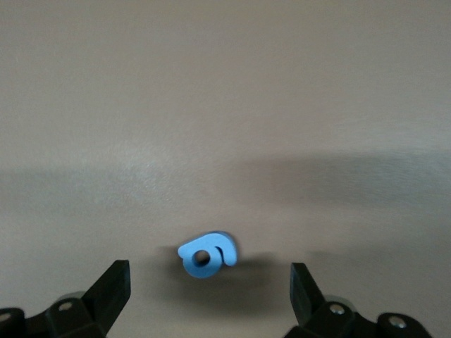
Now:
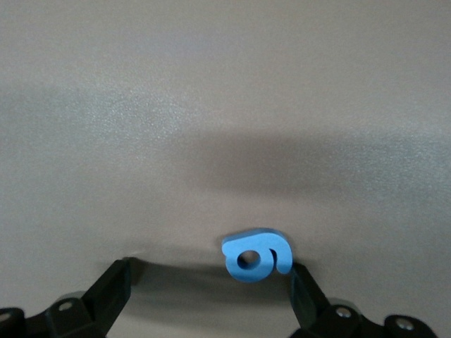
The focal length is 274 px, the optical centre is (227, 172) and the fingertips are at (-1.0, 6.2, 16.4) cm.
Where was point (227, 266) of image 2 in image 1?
[184, 265]
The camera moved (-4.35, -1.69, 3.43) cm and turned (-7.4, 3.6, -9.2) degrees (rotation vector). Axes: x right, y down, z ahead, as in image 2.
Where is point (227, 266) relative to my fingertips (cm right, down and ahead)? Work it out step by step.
Same point in image 1: (184, 265)
Lens distortion: small
Corrected for the turn = (184, 265) rotated by (7.4, -3.6, 9.2) degrees = (157, 219)
Disparity in x = 157 - 227 = -70 px
Pixels from centre = 157 - 227 = -70 px
Depth = (focal length * move right - pixels from centre * move ahead) / disparity = (274 * (-4.35) - (-70) * 3.43) / (-70) = (-1191.9 - (-240.1)) / (-70) = -951.8 / (-70) = 13.6 cm
Right of the camera = (x - centre x) * depth / focal length = (227 - 227) * 13.6 / 274 = 0.0 cm
Down from the camera = (y - centre y) * depth / focal length = (266 - 172) * 13.6 / 274 = 4.7 cm
From the fingertips = (right, down, depth) - fingertips = (0.0, 4.7, 13.6) - (-1.0, 6.2, 16.4) = (1.0, -1.5, -2.8) cm
Is that point where the fingertips would close? maybe
